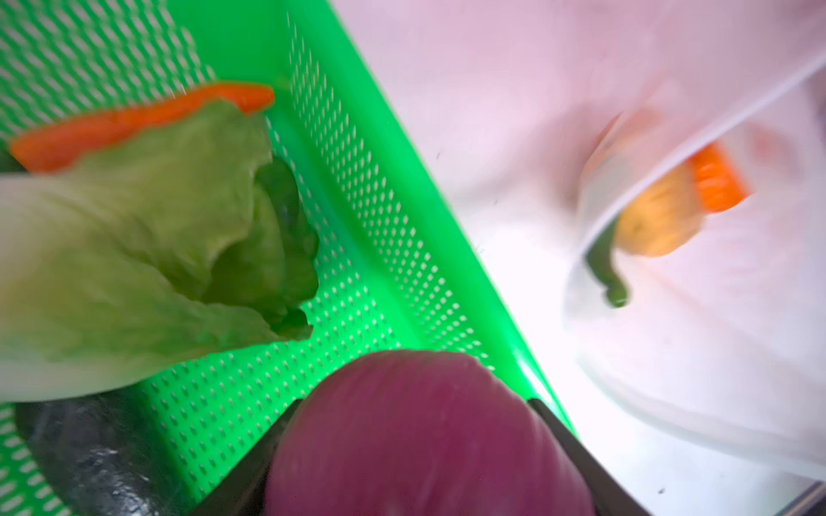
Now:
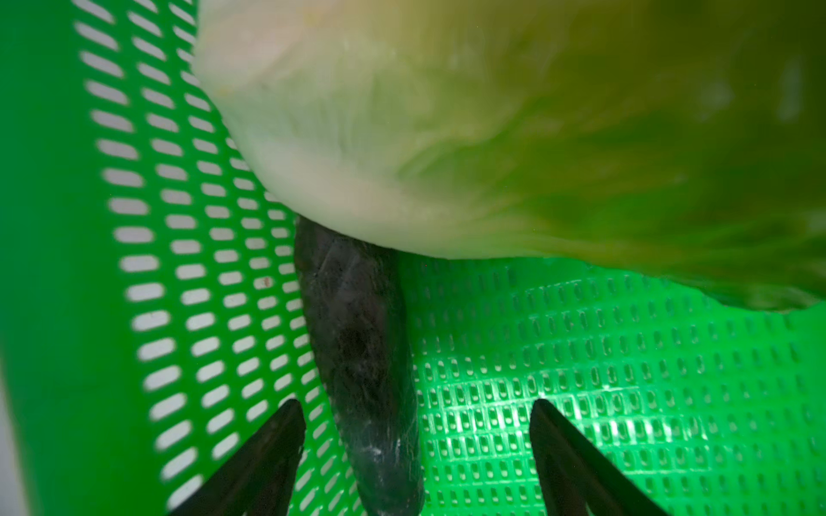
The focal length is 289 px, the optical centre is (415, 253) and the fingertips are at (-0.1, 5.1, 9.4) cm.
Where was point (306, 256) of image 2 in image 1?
[27, 425]
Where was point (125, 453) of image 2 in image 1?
out of view
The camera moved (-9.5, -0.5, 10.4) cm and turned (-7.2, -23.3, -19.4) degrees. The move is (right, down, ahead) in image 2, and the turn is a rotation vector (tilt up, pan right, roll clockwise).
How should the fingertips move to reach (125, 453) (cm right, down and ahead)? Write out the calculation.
In image 1: out of view, so can't triangulate
Depth: about 7.7 cm
Right of the camera: about -7.7 cm
Down from the camera: about 5.0 cm
From the fingertips = (right, down, depth) - fingertips = (-7.7, 5.0, 7.7) - (-0.1, 5.1, 9.4) = (-7.6, -0.1, -1.7) cm
Is that point where the fingertips would close? no
